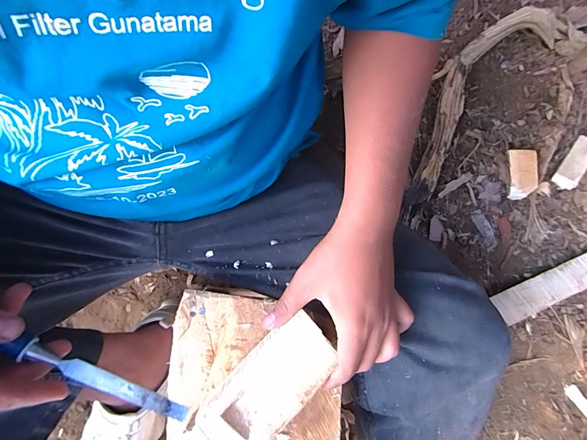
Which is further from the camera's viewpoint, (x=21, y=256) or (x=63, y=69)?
(x=21, y=256)

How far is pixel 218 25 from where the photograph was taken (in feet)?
0.626

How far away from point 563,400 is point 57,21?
0.828 meters

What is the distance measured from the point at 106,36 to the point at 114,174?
9.0 cm

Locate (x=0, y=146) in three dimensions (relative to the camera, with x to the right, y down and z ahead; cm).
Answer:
(-19.8, -4.9, 22.9)

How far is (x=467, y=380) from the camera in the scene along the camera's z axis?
0.346 metres

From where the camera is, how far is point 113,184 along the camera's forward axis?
0.243 meters

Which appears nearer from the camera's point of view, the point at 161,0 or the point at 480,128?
the point at 161,0

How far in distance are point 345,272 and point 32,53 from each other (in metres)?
0.243

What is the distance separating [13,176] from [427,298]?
37.4 cm

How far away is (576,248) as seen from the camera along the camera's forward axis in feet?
1.988

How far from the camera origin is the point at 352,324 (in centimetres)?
27.3

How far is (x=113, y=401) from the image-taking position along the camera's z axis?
421 mm

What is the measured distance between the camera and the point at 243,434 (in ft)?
0.931

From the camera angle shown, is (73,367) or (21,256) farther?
(21,256)

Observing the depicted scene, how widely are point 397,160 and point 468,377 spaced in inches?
9.88

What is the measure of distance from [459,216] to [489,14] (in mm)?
378

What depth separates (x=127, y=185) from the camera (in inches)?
9.61

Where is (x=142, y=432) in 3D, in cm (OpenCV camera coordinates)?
(-20.9, 29.7, 45.0)

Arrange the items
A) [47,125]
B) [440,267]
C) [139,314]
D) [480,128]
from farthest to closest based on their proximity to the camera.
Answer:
[480,128], [139,314], [440,267], [47,125]

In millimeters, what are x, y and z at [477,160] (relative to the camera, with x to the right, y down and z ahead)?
(335, -107, 600)

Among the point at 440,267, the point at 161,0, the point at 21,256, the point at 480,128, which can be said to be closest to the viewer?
the point at 161,0

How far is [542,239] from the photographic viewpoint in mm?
603
